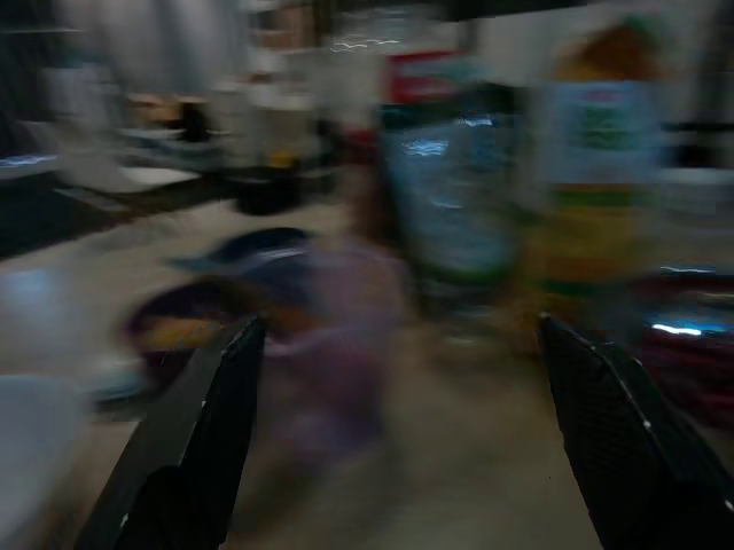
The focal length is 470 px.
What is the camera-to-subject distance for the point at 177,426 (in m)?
0.067

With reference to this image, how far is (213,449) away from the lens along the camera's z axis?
0.072 metres

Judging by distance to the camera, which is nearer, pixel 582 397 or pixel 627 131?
pixel 582 397

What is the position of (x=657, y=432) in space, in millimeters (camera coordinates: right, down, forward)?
(41, 23, 67)

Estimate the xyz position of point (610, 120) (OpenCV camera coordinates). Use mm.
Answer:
(133, -83, 260)

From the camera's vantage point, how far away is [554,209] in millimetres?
285

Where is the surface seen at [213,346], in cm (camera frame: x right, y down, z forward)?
(-2.8, 1.4, 8.4)

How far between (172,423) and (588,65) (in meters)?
0.279

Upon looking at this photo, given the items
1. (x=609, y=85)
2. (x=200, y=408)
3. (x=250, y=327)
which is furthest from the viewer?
(x=609, y=85)

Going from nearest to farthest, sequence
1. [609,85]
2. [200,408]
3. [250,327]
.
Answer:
[200,408], [250,327], [609,85]

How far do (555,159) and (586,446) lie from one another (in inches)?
8.94

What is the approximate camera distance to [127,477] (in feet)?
0.198

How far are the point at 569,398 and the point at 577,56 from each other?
23.7 cm

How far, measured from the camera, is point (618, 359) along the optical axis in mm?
81

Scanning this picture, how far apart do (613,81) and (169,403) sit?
0.275 meters

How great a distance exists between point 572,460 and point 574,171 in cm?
22.5

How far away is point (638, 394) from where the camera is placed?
2.88 inches

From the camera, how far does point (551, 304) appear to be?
12.24 inches

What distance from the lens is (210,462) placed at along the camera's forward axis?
7.1 centimetres

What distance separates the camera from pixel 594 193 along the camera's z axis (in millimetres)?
272

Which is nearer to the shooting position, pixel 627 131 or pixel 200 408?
pixel 200 408

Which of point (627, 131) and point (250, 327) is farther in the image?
point (627, 131)

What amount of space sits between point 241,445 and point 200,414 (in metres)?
0.019
